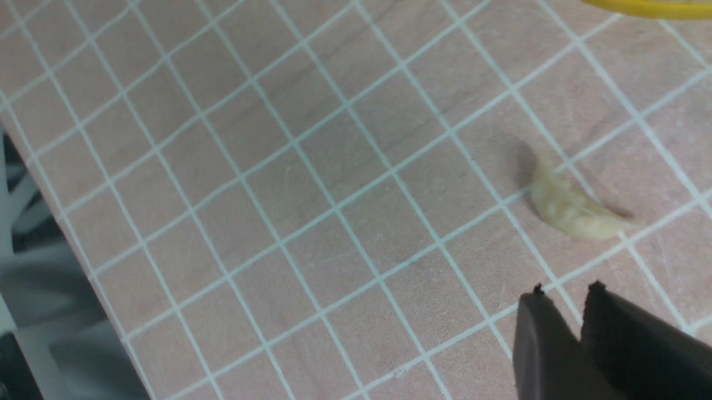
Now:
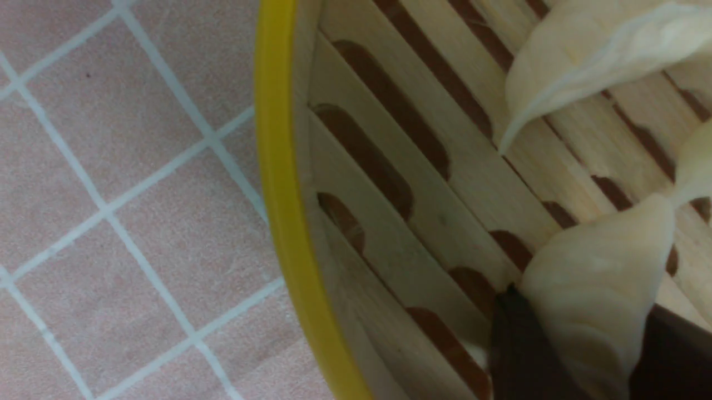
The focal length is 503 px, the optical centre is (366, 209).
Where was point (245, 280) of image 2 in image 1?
out of view
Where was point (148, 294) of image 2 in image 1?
out of view
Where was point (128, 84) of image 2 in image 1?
out of view
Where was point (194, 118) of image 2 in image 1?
out of view
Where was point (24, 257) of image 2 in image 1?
out of view
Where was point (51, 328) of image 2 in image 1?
out of view
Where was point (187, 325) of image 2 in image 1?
out of view
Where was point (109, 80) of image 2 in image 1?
out of view
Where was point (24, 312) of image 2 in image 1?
out of view
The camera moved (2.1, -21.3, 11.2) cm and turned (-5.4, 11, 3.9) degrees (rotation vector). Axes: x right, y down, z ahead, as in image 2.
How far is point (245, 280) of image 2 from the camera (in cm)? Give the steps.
Same point in image 1: out of view, so can't triangulate
Estimated depth ≈ 16.0 cm
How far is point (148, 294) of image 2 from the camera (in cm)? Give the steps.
Same point in image 1: out of view, so can't triangulate
Estimated depth ≈ 16.3 cm
